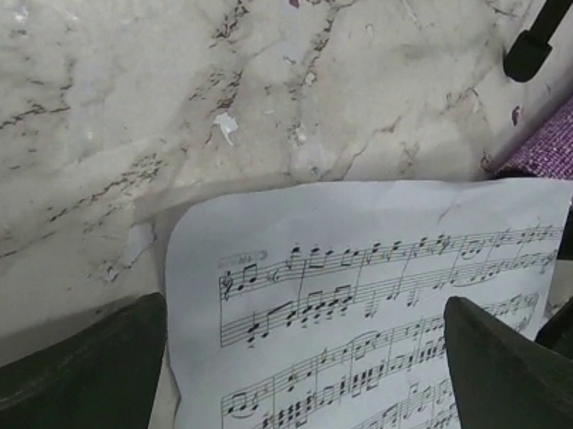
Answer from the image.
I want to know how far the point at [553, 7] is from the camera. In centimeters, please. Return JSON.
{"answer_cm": 22.4}
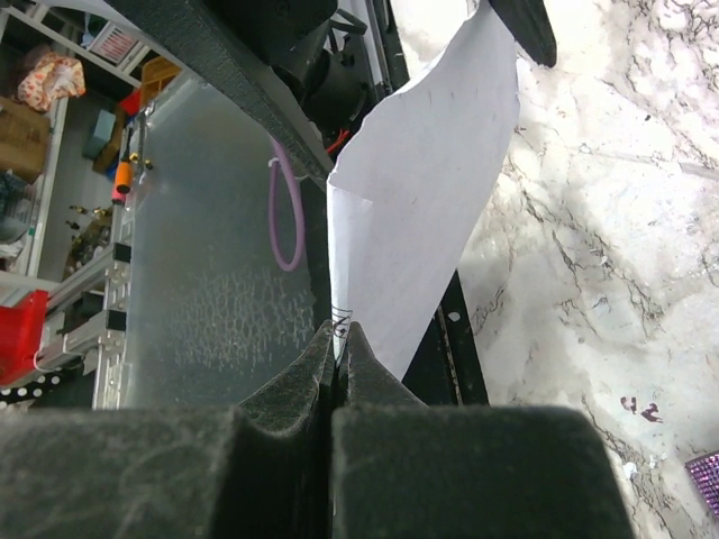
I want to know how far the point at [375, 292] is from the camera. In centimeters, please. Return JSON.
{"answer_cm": 15.0}
